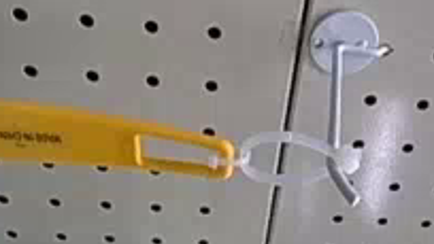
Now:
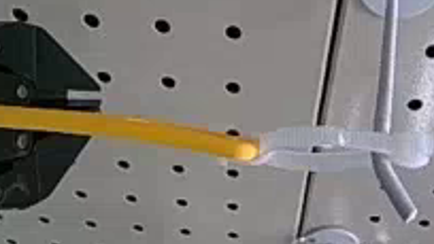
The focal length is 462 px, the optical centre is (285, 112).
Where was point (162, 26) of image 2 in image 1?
[152, 80]
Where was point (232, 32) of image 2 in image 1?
[211, 86]
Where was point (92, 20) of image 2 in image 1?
[93, 75]
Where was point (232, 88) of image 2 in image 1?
[208, 132]
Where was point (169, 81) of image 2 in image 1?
hidden
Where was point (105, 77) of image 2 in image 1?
hidden
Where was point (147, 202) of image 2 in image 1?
[124, 242]
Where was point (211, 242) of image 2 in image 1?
out of view
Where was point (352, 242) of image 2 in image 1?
out of view
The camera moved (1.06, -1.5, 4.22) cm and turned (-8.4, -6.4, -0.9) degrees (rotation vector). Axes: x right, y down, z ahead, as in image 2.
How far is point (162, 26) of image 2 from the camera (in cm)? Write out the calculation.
Match in image 1: (152, 80)
Lens distortion: small
Corrected for the turn = (152, 80) rotated by (8.4, 6.4, 0.9) degrees = (205, 11)
Shift in x = 205 − 162 = 43 px
Pixels from centre = 205 − 285 = -80 px
Depth = (focal length × move right − pixels from centre × move ahead) ÷ shift = (462 × 1.06 − (-80) × 4.22) ÷ 43 = (489.72 − (-337.6)) ÷ 43 = 827.32 ÷ 43 = 19.2 cm
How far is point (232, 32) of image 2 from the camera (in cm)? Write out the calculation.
Match in image 1: (211, 86)
Lens distortion: small
Corrected for the turn = (211, 86) rotated by (8.4, 6.4, 0.9) degrees = (263, 17)
Shift in x = 263 − 232 = 31 px
Pixels from centre = 263 − 285 = -22 px
Depth = (focal length × move right − pixels from centre × move ahead) ÷ shift = (462 × 1.06 − (-22) × 4.22) ÷ 31 = (489.72 − (-92.84)) ÷ 31 = 582.56 ÷ 31 = 18.8 cm
